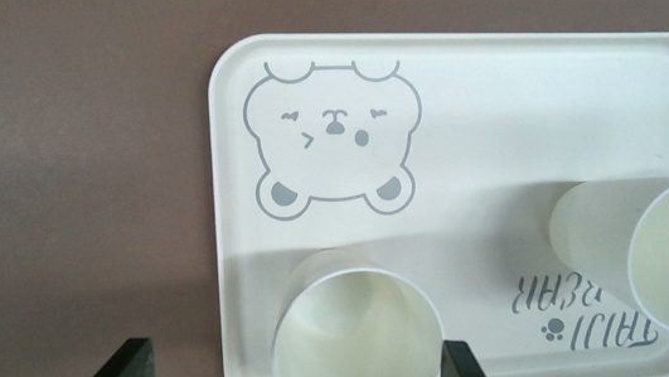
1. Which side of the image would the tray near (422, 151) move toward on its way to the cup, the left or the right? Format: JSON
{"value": "right"}
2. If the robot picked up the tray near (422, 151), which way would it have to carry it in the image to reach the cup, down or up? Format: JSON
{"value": "down"}
